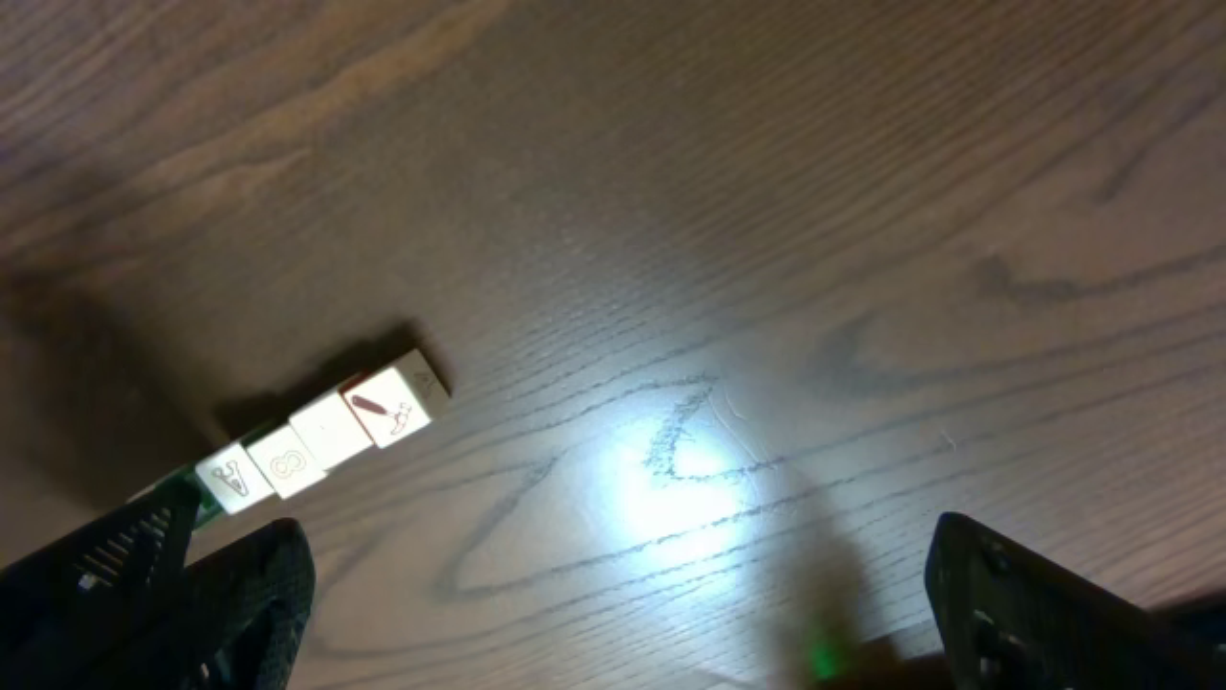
Relative to the camera, the block at <397, 401> sits at a depth of 0.275 metres.
To grasp the block at <397, 401>, the gripper must open about 0.038 metres.
